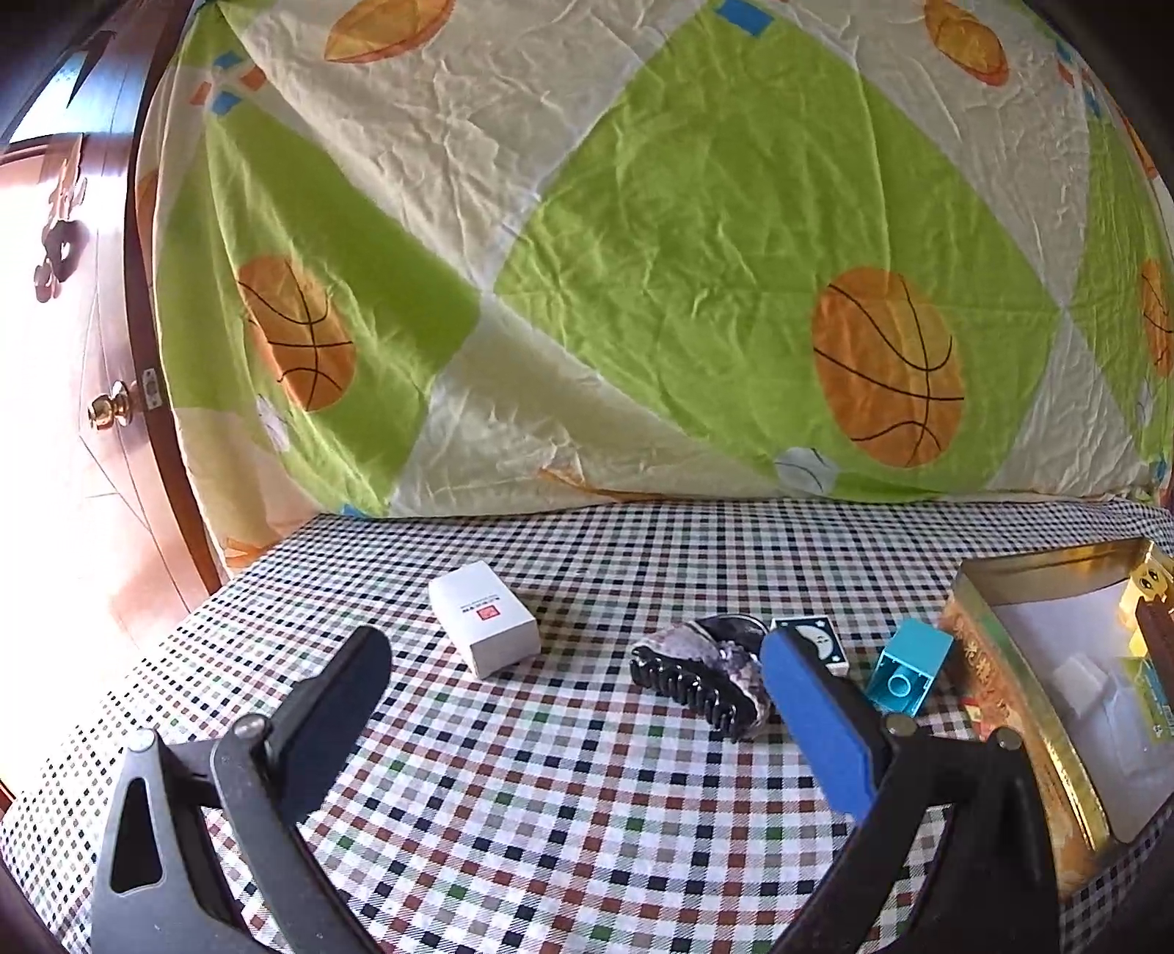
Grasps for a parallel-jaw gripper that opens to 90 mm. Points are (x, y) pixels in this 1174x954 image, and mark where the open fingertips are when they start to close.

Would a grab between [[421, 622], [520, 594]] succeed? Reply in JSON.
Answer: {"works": true}

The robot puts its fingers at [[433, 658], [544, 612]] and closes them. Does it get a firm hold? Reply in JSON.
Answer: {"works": true}

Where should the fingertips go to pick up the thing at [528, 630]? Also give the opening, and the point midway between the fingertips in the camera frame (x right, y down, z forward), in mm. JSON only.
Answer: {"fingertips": [[431, 649], [531, 603]], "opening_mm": 70, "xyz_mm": [-55, 76, 262]}

